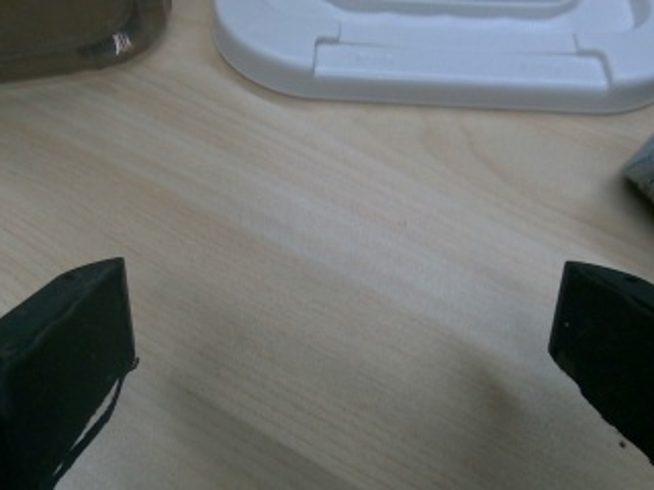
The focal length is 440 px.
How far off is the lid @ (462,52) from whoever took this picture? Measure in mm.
About 149 millimetres
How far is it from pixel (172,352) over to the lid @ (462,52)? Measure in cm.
About 13.0 centimetres
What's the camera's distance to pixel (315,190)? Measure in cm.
About 13.4 centimetres
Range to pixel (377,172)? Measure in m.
About 0.138 metres
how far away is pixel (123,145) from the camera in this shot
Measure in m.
About 0.138 metres
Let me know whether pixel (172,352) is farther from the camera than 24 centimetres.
No
